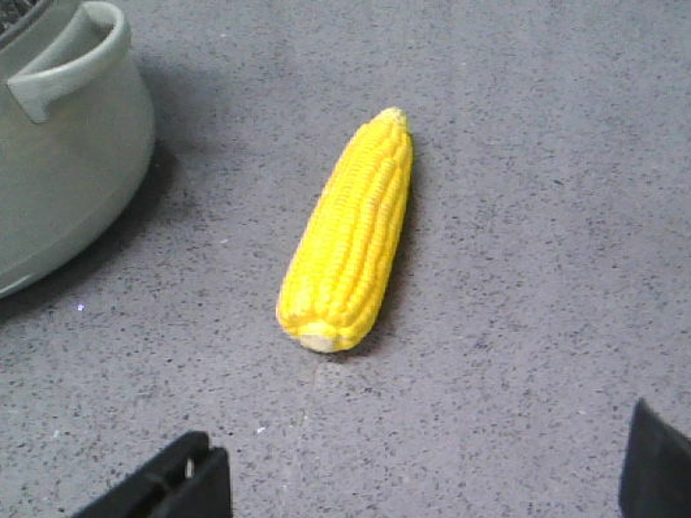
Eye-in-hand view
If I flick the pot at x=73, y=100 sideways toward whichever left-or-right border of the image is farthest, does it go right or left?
Right.
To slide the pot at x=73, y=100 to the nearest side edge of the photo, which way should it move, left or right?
Left.
